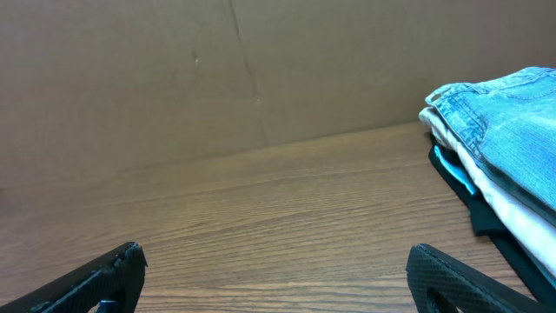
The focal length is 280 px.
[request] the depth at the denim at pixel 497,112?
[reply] Around 35.4 centimetres.
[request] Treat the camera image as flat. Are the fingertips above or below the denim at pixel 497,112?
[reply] Below.
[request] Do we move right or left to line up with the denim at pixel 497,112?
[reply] Right.
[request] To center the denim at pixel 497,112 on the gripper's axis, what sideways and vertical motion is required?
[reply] Right: 28.0 centimetres, down: 2.6 centimetres.
